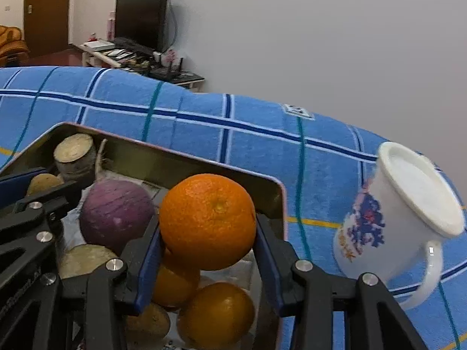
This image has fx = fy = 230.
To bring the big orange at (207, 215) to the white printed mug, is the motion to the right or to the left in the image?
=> right
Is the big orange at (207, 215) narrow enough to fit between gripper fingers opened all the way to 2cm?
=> no
